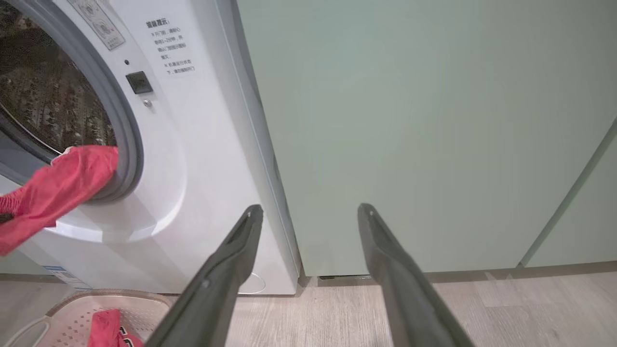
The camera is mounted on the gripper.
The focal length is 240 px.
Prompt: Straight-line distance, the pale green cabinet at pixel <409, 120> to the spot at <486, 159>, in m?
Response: roughly 0.125 m

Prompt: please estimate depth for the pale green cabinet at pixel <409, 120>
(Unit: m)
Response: It's roughly 0.275 m from the lens.

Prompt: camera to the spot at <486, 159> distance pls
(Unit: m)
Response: The spot at <486, 159> sits about 0.304 m away.

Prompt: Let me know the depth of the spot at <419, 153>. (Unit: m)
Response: It's 0.302 m away.

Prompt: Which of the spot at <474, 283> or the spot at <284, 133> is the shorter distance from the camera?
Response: The spot at <284, 133> is nearer the lens.

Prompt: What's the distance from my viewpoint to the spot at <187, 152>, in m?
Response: The spot at <187, 152> sits about 0.301 m away.

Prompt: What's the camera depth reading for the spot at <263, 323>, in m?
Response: Its depth is about 0.530 m.

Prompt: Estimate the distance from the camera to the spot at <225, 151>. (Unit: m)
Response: It's about 0.297 m away.

